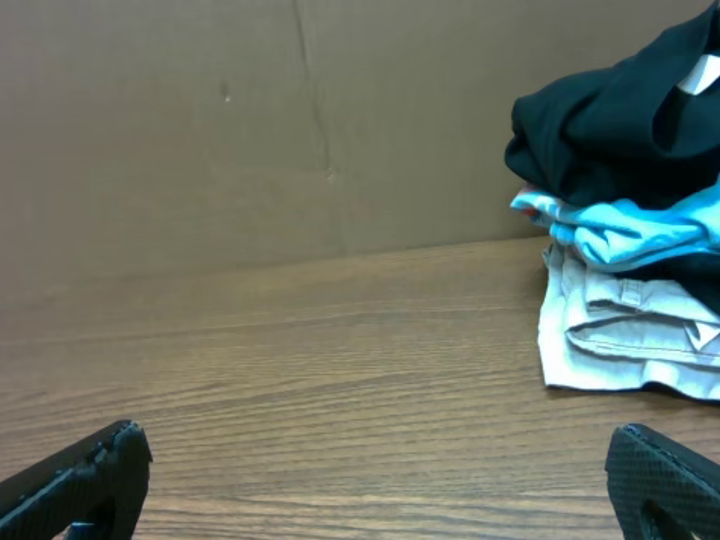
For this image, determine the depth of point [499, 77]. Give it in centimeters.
52.7 cm.
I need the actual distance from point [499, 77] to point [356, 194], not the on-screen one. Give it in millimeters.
213 mm.
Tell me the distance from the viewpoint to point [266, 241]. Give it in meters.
0.661 m.
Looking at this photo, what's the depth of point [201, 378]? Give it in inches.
18.0 in.
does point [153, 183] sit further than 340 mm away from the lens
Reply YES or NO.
YES.
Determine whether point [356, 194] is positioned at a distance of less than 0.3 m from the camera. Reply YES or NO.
NO.
